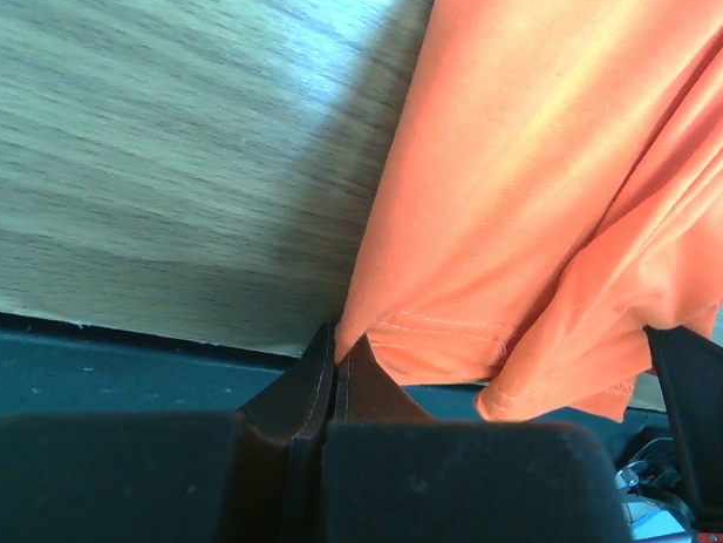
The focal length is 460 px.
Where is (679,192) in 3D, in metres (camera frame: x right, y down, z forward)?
(0.103, -0.025, 0.148)

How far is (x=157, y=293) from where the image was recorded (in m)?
0.12

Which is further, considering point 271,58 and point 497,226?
point 497,226

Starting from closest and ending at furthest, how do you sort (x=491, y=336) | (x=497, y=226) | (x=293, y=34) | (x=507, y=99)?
1. (x=293, y=34)
2. (x=507, y=99)
3. (x=497, y=226)
4. (x=491, y=336)

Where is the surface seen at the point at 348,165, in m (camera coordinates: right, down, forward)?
(-0.003, -0.028, 0.121)

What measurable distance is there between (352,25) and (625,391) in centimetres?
19.4

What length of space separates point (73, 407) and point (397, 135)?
0.407ft

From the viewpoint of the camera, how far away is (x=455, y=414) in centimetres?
20.7

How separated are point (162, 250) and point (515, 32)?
0.335 ft

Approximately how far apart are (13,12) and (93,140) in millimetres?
25

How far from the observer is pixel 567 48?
0.12 metres

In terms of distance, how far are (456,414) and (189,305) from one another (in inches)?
5.22

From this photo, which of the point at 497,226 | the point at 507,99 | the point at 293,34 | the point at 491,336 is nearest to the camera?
the point at 293,34

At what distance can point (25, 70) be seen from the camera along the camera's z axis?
0.09 metres

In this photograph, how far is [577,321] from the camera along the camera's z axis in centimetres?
16.2

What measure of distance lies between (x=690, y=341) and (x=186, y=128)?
21.3 cm

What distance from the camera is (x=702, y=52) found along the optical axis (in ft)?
0.43

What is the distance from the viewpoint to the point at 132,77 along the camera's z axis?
94mm

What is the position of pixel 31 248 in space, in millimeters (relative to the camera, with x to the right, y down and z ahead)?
(-78, -6, 107)

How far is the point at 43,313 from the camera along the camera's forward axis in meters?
0.12

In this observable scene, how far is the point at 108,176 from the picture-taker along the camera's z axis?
10.3 centimetres

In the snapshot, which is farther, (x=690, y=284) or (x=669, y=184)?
(x=690, y=284)

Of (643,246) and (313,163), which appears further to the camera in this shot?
(643,246)
